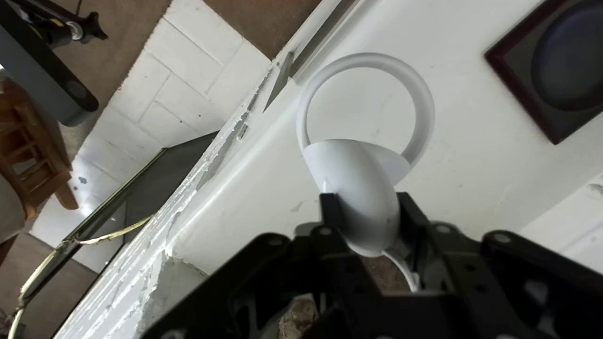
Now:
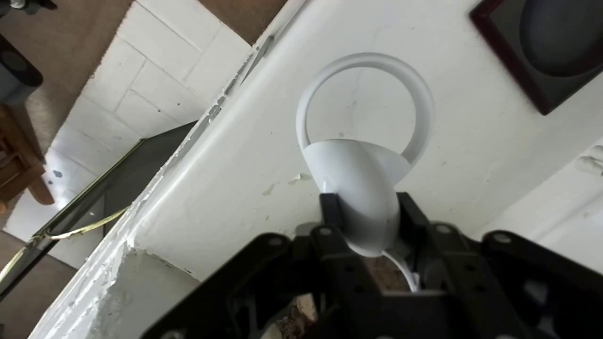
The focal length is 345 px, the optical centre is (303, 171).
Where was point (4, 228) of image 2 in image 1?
[30, 231]
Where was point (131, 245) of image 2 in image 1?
[169, 254]
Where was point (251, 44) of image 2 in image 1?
[271, 59]
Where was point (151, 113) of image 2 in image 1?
[174, 123]
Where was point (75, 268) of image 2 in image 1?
[96, 272]
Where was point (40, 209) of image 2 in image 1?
[64, 214]
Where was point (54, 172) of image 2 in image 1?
[80, 178]
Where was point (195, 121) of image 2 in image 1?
[215, 132]
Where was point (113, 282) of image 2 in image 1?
[154, 288]
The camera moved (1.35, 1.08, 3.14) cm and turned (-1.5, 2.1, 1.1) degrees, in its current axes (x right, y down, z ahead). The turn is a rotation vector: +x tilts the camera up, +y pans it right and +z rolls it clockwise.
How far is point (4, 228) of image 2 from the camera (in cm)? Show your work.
In image 1: (30, 231)
Lens distortion: small
With the camera's turn undone = (30, 231) rotated by (1.5, -2.1, -1.1) degrees = (11, 229)
Parallax in x = 11 − 4 = 7 px, too small to triangulate
Depth by eye ≈ 184.2 cm
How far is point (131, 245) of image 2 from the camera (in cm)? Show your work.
In image 1: (169, 254)
Lens distortion: small
With the camera's turn undone = (169, 254) rotated by (1.5, -2.1, -1.1) degrees = (157, 248)
Parallax in x = 157 − 131 = 26 px
Pixels from centre = 157 − 303 = -146 px
Depth = (focal length × move right − pixels from centre × move ahead) / parallax = (345 × 1.35 − (-146) × 3.14) / 26 = (465.75 − (-458.44)) / 26 = 924.19 / 26 = 35.5 cm
